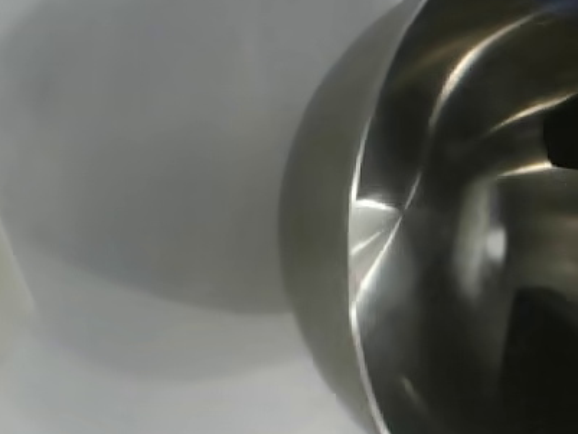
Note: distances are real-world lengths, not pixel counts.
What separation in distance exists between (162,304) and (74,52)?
116 mm

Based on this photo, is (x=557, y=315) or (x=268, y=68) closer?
(x=557, y=315)

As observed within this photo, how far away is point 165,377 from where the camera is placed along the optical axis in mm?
336

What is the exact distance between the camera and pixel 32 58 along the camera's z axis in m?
0.302

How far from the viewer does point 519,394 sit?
12.3 centimetres

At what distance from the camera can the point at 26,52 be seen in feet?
0.989

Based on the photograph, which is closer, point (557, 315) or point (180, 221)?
point (557, 315)

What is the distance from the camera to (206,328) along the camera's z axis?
341mm

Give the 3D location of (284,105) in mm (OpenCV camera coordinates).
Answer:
(-2, -53, 351)

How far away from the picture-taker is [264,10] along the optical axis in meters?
0.347

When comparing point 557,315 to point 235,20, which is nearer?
point 557,315

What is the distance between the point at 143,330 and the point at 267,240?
0.230 feet

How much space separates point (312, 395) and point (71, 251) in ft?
0.449

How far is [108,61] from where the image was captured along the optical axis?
1.034 ft

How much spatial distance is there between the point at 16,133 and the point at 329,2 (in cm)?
16.2

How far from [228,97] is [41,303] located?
0.122m

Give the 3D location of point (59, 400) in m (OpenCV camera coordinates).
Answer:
(-0.097, 0.077, 0.317)

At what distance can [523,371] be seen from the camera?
12.0 cm

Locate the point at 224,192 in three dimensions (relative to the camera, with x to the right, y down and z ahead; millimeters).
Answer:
(-30, -11, 340)

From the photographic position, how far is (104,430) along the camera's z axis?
32.6 cm

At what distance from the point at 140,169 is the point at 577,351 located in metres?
0.245
